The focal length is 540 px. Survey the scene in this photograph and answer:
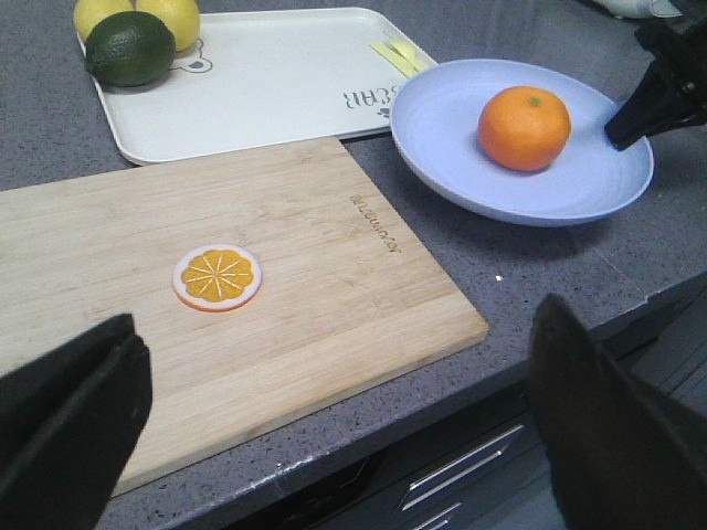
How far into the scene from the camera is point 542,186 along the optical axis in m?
0.472

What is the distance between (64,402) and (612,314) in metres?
0.409

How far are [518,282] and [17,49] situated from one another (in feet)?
1.752

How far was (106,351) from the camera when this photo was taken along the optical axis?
0.087m

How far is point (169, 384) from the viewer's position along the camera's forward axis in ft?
1.006

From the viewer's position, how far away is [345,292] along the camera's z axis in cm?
37.5

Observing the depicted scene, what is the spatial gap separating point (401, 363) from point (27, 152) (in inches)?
13.62

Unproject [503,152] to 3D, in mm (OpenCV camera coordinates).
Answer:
(128, -75, 466)

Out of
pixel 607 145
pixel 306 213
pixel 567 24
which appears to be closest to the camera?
pixel 306 213

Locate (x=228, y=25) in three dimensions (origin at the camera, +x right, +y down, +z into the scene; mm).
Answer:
(-152, -258, 656)

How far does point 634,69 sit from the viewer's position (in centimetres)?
74.3

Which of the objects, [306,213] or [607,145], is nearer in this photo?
[306,213]

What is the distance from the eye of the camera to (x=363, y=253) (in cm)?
40.3

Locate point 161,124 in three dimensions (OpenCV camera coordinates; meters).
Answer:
(-0.176, -0.106, 0.497)

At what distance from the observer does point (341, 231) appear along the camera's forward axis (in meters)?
0.417

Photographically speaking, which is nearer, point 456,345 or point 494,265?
point 456,345

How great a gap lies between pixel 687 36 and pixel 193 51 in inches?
18.55

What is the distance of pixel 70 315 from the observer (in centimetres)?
32.7

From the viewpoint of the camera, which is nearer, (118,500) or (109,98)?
(118,500)

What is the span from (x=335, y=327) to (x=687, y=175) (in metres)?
0.431

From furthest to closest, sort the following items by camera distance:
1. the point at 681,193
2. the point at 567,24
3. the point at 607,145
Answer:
the point at 567,24 > the point at 681,193 > the point at 607,145

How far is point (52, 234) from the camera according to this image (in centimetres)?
36.8
